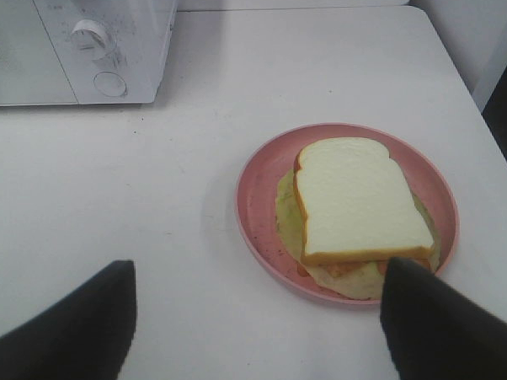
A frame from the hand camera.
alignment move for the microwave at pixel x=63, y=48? Approximately 8.0 in to the left and 1.7 in up.
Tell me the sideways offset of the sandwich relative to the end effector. Something like 3.3 in to the right.
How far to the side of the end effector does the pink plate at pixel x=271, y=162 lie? Maybe 0.8 in to the right.
